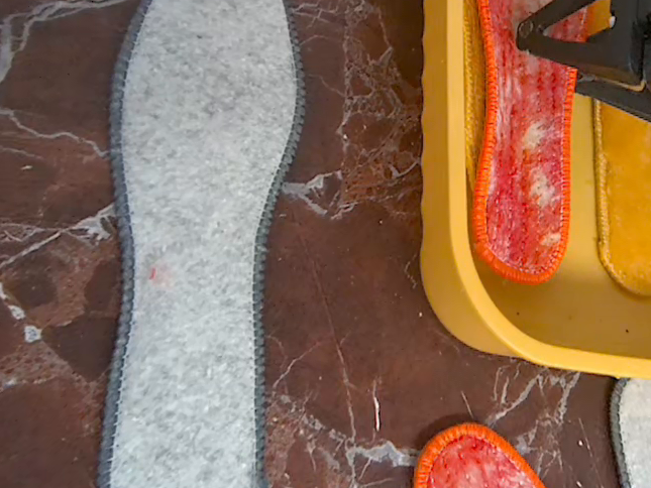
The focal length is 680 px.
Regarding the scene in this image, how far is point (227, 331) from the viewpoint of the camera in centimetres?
29.9

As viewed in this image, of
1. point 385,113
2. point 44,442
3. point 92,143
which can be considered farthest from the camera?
point 385,113

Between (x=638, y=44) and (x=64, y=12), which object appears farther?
(x=64, y=12)

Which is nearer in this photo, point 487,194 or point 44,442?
point 44,442

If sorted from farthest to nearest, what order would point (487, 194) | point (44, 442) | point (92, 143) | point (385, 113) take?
point (385, 113)
point (487, 194)
point (92, 143)
point (44, 442)

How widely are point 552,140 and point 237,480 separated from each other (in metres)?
0.221

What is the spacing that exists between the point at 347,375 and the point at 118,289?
10.2 cm

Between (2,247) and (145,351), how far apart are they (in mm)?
65

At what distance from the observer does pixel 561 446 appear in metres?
0.341

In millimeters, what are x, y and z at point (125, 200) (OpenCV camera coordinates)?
(-78, -18, 301)

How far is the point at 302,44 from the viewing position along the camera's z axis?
0.351 m

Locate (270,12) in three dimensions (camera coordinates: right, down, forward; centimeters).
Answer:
(-2.5, -10.8, 34.1)

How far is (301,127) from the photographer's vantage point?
0.340 m

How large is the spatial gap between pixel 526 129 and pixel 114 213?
0.203 metres

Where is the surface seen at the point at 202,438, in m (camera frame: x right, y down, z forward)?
(-0.044, 0.070, 0.288)

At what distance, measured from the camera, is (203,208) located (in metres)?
0.308

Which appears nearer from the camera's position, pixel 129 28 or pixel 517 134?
pixel 129 28

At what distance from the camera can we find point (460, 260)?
0.873ft

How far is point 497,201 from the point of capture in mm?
335

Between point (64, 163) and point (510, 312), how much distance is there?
0.215 m

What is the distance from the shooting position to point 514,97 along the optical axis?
35.3cm

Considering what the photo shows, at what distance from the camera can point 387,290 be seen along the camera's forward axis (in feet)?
1.093

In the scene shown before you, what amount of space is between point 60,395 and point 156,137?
102 mm
